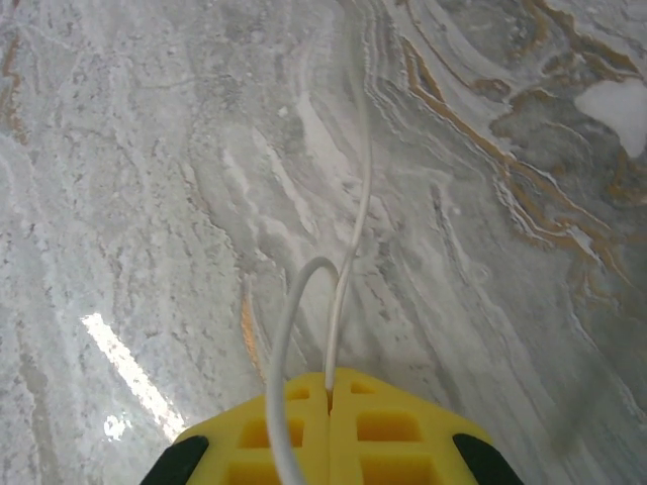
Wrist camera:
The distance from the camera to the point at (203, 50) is 11.1 centimeters.
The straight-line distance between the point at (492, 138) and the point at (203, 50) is 8.4 centimeters.
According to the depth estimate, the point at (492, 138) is 10.3 centimeters from the camera.
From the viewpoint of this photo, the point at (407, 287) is 9.9 centimeters away.
